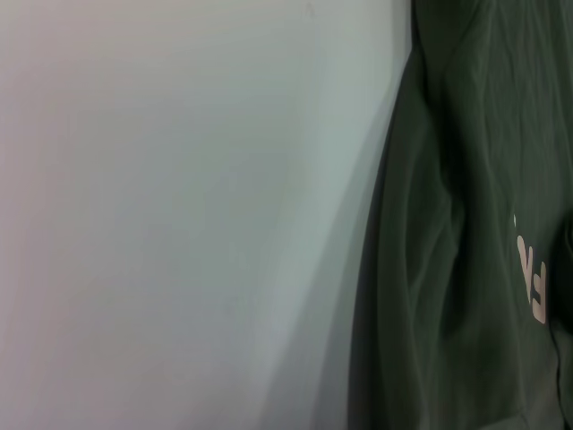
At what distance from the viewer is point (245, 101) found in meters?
0.16

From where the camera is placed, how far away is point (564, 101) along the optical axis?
491 mm

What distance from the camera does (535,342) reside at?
14.32 inches

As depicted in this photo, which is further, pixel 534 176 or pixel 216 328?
pixel 534 176

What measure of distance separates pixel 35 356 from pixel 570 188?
18.67 inches

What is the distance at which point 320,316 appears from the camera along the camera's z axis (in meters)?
0.18

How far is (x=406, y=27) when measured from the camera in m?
0.25

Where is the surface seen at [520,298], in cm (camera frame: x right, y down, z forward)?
(15.0, 5.0, 34.5)

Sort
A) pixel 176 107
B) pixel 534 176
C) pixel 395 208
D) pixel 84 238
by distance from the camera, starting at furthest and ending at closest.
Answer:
pixel 534 176, pixel 395 208, pixel 176 107, pixel 84 238

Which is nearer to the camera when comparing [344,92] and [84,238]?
[84,238]

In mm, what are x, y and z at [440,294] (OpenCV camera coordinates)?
(64, 30, 217)

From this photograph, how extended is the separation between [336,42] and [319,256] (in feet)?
0.27

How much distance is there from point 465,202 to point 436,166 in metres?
0.02

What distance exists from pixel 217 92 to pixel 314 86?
0.163 feet

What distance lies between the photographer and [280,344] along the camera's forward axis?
0.16 metres

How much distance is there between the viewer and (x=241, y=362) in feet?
0.48

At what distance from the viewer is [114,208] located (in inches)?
4.72

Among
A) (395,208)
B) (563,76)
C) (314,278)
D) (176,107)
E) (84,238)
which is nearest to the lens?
(84,238)

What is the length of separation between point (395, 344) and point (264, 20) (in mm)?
117

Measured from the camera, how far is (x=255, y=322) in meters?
0.15

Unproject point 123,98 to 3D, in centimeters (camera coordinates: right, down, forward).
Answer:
(-3.6, -2.7, 12.5)

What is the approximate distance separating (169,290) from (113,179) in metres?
0.03

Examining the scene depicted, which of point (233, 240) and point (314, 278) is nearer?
point (233, 240)
